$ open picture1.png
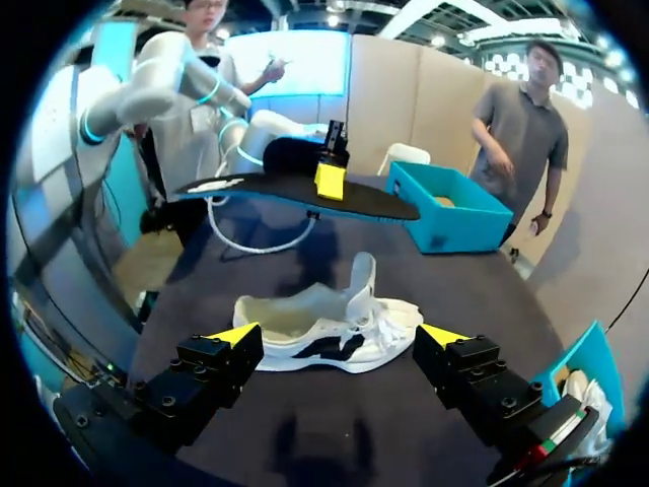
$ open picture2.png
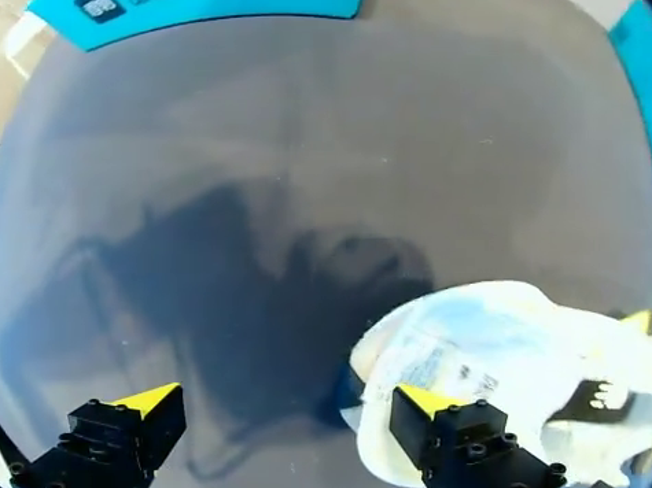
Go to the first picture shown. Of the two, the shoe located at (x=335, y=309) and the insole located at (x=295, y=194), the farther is the shoe.
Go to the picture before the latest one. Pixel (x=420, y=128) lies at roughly 68.9 inches from the camera.
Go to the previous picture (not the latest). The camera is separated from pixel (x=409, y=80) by 56.7 inches.
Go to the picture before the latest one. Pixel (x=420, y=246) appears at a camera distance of 20.9 inches.
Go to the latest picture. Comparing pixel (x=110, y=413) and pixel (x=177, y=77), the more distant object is pixel (x=177, y=77).
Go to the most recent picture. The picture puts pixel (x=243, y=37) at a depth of 8.1 inches.
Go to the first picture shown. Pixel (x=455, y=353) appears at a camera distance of 2.7 inches.
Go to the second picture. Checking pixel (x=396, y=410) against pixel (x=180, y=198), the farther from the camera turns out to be pixel (x=180, y=198).
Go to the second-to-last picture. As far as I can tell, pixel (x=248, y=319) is 9.6 inches from the camera.
